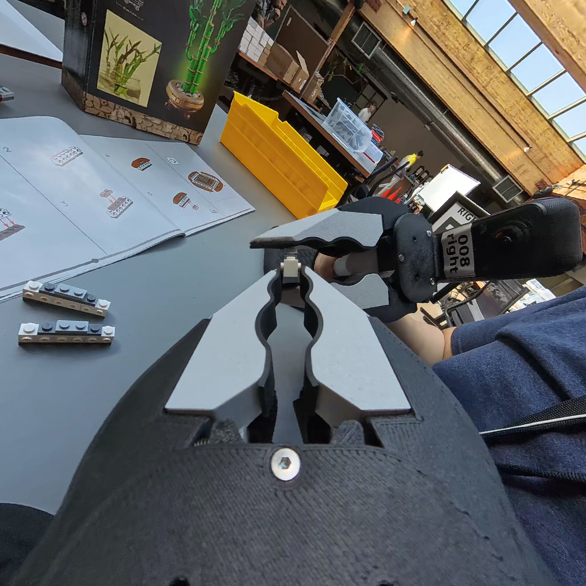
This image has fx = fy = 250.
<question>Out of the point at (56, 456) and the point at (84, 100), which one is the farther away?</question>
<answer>The point at (84, 100)</answer>
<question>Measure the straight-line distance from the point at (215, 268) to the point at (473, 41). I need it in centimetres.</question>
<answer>771.8 cm</answer>
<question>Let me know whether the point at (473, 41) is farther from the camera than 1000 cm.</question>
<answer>No</answer>
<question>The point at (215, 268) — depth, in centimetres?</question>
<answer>30.9 cm</answer>
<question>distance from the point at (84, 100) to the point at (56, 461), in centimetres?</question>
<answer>42.2 cm</answer>
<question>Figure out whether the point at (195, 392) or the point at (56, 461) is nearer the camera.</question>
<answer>The point at (195, 392)</answer>
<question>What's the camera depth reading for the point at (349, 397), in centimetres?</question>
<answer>6.7 cm</answer>
